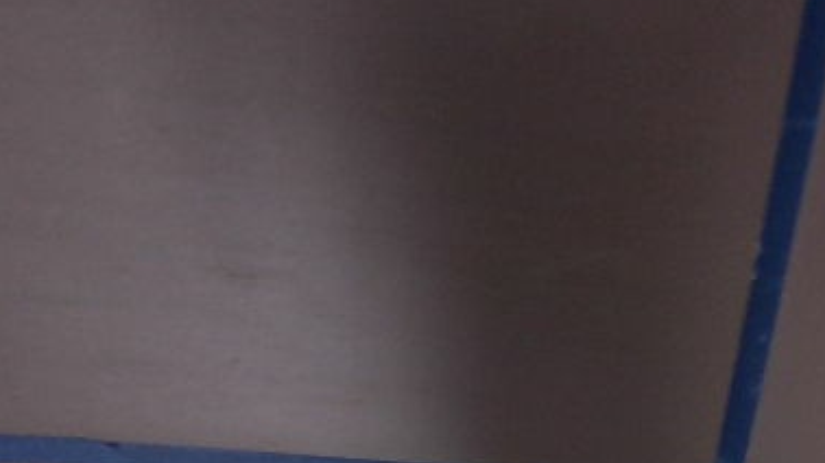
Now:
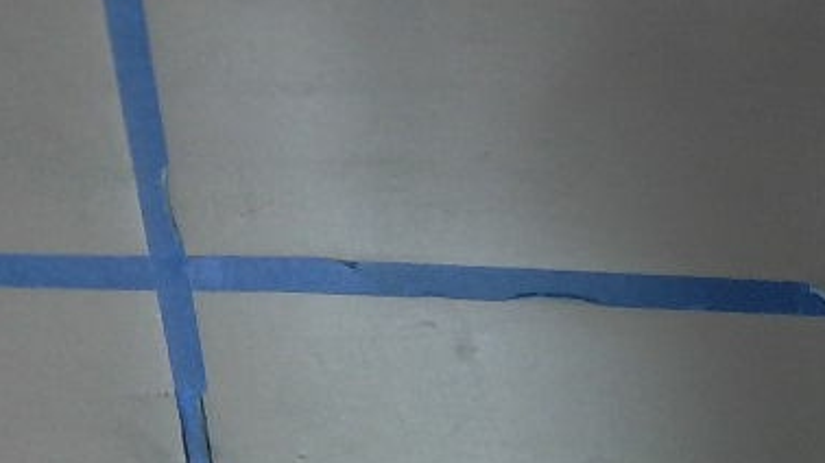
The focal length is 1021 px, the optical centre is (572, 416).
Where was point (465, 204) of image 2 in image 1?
[216, 400]
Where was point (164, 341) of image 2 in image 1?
out of view
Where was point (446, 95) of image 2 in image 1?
[195, 312]
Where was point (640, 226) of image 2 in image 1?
[375, 423]
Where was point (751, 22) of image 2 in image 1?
[464, 269]
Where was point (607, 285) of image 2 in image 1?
out of view
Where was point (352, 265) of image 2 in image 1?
[112, 446]
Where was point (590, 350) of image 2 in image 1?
out of view
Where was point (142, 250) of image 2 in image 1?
out of view
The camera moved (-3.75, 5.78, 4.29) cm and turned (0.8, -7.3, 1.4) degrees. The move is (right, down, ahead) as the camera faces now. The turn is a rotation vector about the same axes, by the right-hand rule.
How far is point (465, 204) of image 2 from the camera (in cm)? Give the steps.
In image 1: (216, 400)
Lens distortion: small
Without the rotation = (216, 400) rotated by (-0.8, 7.3, -1.4) degrees = (356, 421)
Shift in y = 421 - 204 = 217 px
Pixels from centre = 421 - 416 = 5 px
Depth = (focal length × move down - pixels from centre × move ahead) / shift = (1021 × 5.78 - 5 × 4.29) / 217 = (5901.38 - 21.45) / 217 = 5879.93 / 217 = 27.1 cm
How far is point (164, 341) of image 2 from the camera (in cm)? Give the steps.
In image 1: out of view, so can't triangulate
Depth ≈ 29.2 cm
